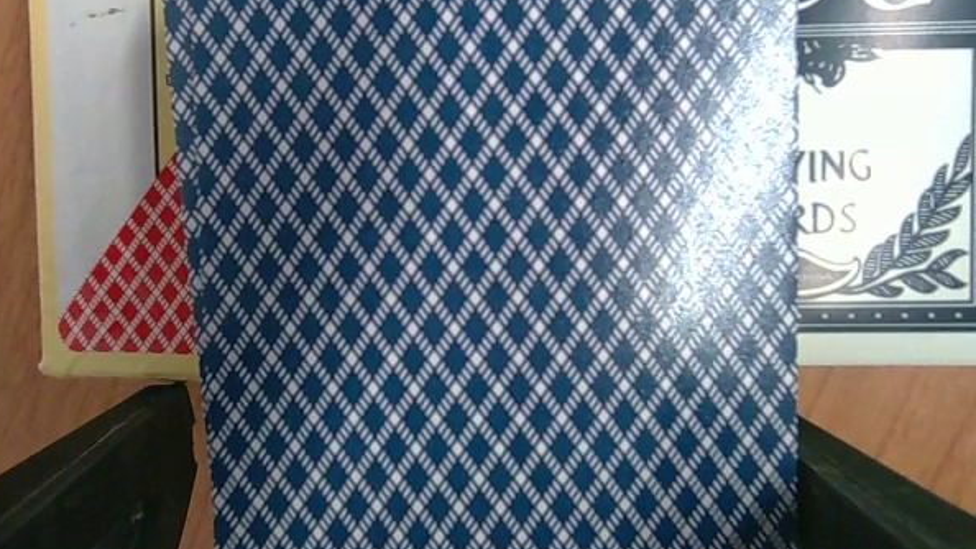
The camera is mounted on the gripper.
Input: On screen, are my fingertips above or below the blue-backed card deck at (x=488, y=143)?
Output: In the image, the fingertips are below the blue-backed card deck at (x=488, y=143).
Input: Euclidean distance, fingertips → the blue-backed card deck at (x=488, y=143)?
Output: Something like 5.0 cm.
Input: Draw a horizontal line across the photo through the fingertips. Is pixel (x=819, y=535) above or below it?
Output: Pixel (x=819, y=535) appears below the fingertips in the photo.
